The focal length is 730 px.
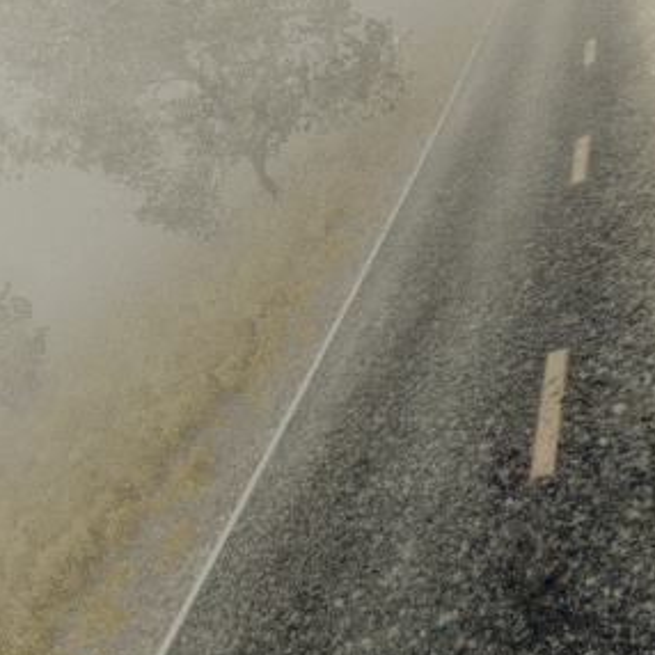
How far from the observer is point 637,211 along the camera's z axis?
796 cm

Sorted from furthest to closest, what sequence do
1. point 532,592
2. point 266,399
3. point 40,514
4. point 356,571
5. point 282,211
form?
point 282,211, point 40,514, point 266,399, point 356,571, point 532,592

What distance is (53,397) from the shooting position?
2156cm

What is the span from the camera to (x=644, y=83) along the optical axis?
10.9 meters

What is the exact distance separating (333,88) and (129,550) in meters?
14.9

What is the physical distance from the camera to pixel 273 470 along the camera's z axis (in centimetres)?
838

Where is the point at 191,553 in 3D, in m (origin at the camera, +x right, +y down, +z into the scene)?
(-1.60, 2.55, 8.36)

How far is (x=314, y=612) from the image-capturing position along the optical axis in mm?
5840

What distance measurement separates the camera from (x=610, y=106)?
1098cm

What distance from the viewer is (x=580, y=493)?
17.2ft

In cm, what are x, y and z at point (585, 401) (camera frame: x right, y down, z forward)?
(182, 53, 599)

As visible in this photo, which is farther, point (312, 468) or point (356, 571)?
point (312, 468)

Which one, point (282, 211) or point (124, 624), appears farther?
point (282, 211)

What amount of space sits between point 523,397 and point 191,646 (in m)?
3.57

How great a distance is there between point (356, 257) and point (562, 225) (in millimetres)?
5466

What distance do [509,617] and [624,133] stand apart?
7.02 m

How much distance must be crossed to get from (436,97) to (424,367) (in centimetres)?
1525

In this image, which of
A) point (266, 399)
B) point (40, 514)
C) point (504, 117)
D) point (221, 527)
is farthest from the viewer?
point (504, 117)

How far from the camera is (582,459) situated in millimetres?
5498

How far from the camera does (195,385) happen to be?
12.5 meters

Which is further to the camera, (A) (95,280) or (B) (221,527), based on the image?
(A) (95,280)

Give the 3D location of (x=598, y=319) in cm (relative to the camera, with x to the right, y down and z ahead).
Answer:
(219, -9, 679)

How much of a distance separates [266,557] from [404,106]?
737 inches
